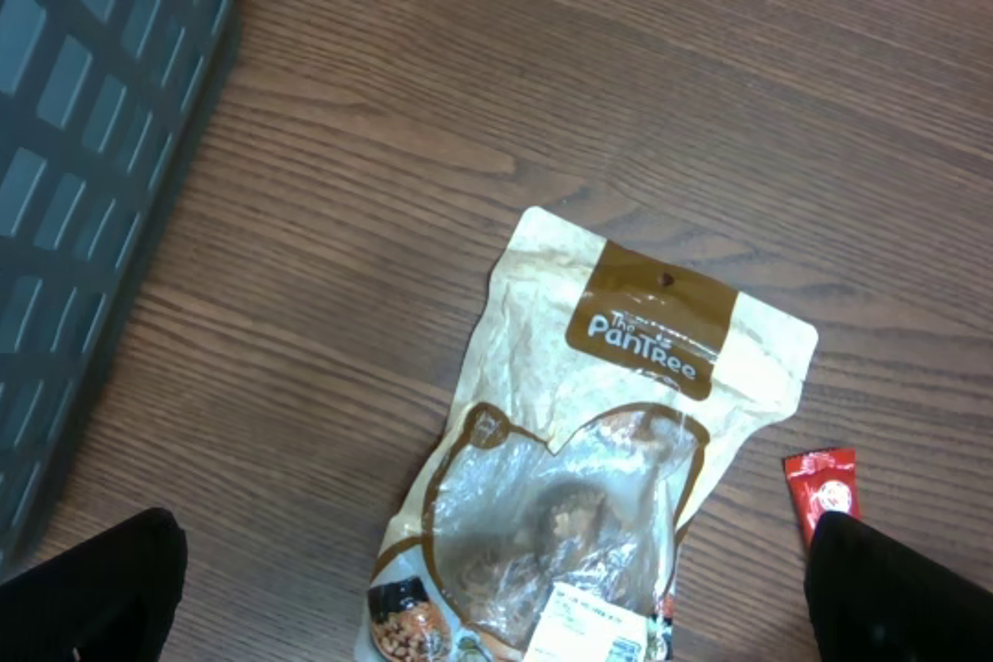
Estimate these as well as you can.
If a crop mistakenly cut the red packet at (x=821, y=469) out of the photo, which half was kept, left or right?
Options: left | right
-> left
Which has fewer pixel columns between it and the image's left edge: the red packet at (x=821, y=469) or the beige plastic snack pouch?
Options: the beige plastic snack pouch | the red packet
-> the beige plastic snack pouch
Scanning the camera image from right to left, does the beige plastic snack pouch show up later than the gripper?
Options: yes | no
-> no
